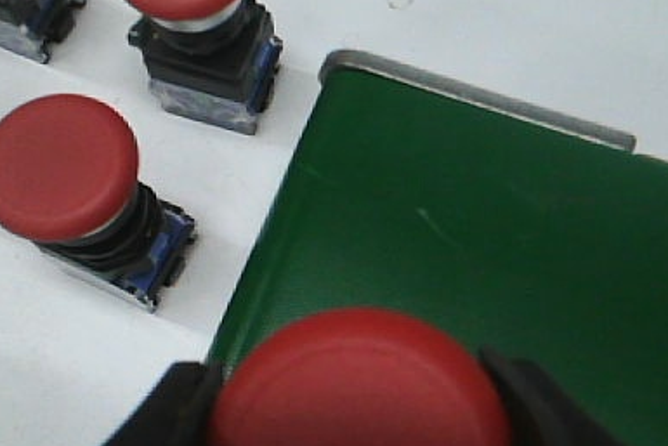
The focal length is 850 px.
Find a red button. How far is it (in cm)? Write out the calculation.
Position in the image: (58, 160)
Edge pixels: (58, 96), (58, 240)
Size in the image = 240 - 96 = 144 px
Actual size: about 3.6 cm
Distance from the camera = focal length * actual size / size in the image = 850 * 3.6 / 144 = 21.2 cm
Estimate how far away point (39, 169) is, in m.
0.205
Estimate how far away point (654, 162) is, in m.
0.208
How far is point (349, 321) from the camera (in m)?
0.107
